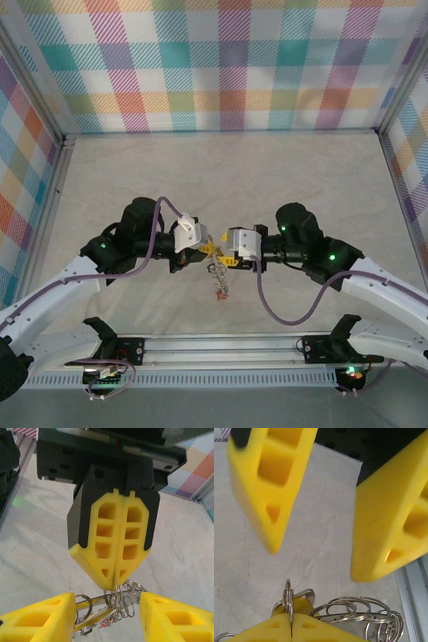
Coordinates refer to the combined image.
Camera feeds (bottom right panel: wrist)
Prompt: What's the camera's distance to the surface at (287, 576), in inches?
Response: 13.8

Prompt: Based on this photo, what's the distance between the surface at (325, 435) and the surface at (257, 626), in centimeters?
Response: 10.4

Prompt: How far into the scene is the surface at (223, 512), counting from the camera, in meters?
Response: 0.439

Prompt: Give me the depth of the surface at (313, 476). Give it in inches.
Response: 20.8

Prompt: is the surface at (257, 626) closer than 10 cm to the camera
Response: yes

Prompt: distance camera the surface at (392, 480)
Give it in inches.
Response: 3.7

